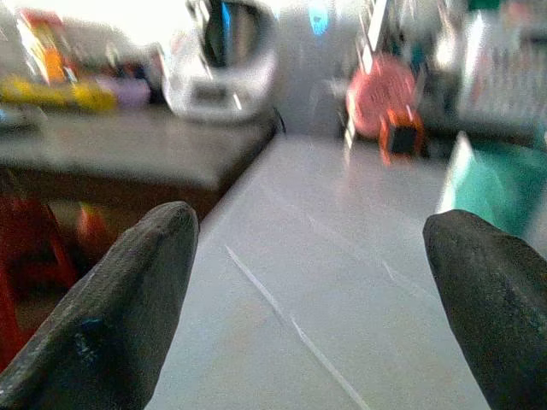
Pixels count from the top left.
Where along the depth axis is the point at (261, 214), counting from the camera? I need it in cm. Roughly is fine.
38
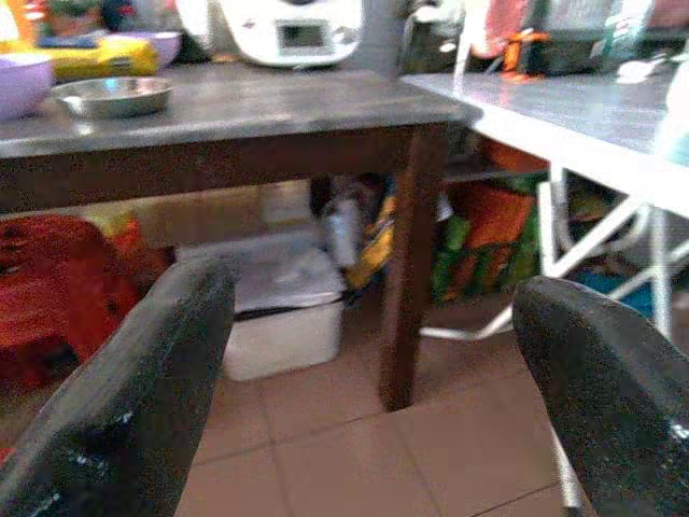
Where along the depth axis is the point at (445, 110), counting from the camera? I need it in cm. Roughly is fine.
65
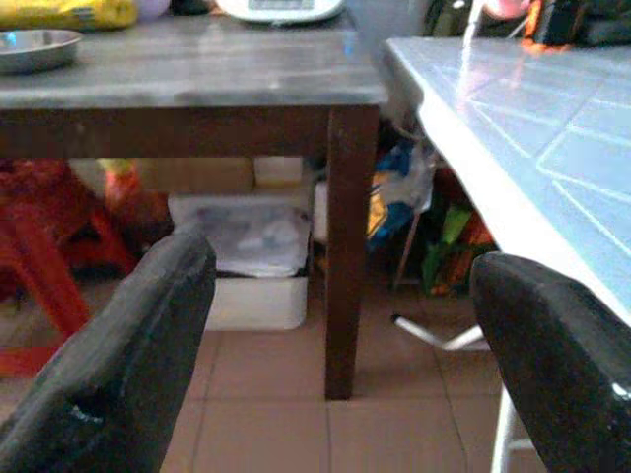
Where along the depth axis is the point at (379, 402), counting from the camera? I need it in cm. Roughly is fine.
89
